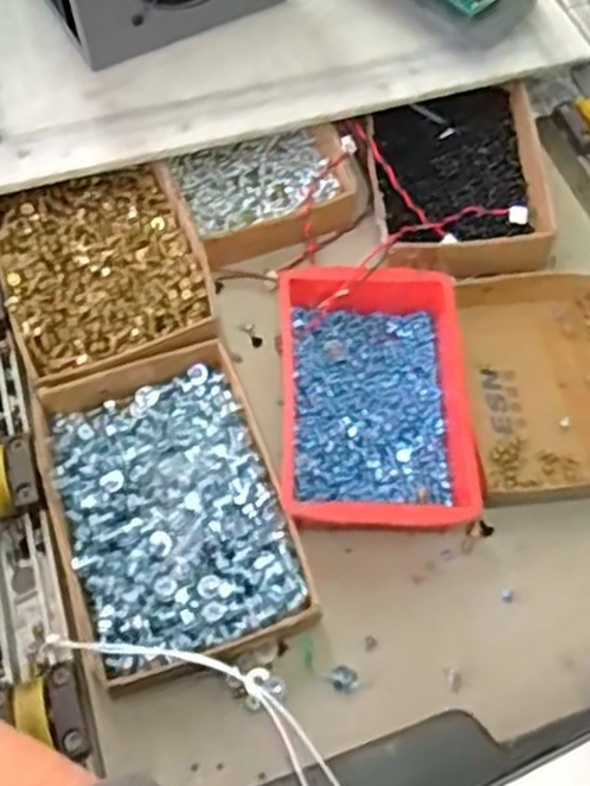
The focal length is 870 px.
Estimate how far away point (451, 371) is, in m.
0.63
